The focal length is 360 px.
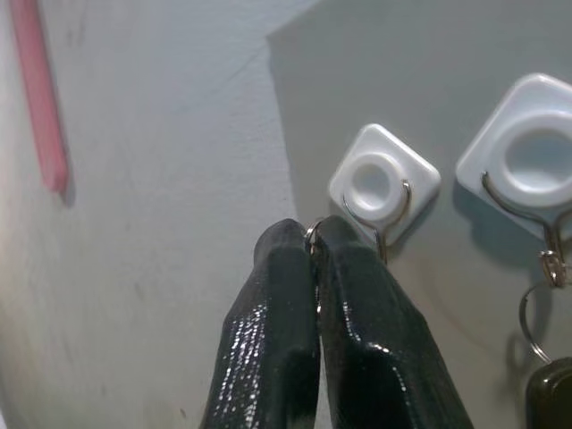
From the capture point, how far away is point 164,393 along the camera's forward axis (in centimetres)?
35.6

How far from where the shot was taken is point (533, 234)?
0.112m

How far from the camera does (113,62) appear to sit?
1.096 feet

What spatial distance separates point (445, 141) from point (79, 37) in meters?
0.415

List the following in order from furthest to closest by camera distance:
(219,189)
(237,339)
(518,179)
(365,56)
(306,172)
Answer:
1. (219,189)
2. (306,172)
3. (365,56)
4. (518,179)
5. (237,339)

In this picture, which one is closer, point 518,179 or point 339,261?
point 339,261

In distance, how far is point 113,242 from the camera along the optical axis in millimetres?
399

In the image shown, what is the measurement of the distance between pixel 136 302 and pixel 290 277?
353 millimetres

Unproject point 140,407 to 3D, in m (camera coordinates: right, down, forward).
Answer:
(-0.164, 0.223, 0.411)

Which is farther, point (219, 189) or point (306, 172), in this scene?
point (219, 189)

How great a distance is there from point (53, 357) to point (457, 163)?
904 mm

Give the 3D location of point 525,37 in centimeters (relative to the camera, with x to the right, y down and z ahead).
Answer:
(7.1, -5.1, 10.7)

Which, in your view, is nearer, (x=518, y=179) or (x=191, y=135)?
(x=518, y=179)

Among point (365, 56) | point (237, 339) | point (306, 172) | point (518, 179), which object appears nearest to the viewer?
point (237, 339)

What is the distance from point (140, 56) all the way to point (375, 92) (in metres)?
0.229

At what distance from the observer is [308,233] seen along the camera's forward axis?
0.095 meters

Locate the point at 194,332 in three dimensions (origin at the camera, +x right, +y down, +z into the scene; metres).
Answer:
(-0.074, 0.098, 0.292)

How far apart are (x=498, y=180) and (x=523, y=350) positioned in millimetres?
56

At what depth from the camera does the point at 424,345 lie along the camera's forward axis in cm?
6.2

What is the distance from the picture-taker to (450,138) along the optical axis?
12.5 centimetres

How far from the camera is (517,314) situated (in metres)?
0.117

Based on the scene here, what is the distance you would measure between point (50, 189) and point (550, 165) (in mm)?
631

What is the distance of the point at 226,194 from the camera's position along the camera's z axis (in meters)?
0.236
